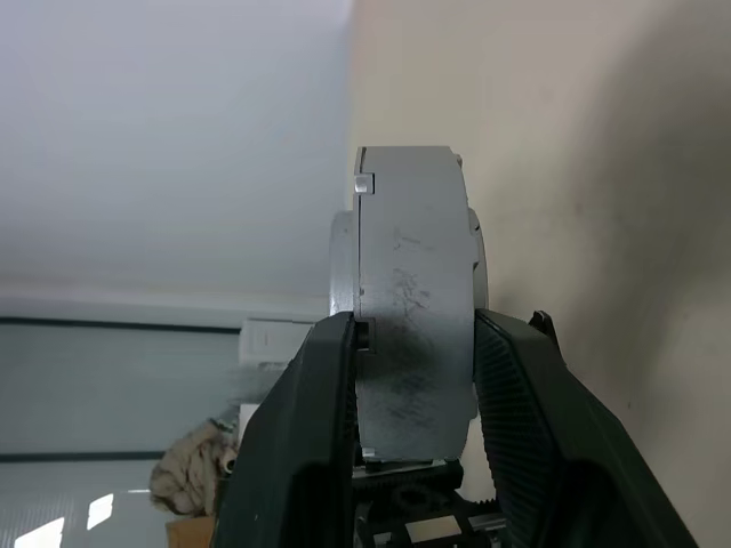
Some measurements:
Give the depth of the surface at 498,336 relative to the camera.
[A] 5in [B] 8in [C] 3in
C

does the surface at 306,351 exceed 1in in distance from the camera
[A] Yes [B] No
A

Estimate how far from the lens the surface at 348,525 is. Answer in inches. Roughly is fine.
3in

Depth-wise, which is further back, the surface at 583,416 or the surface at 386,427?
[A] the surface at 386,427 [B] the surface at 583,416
A

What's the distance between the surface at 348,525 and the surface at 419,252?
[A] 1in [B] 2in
B

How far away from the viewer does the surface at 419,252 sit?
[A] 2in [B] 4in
B

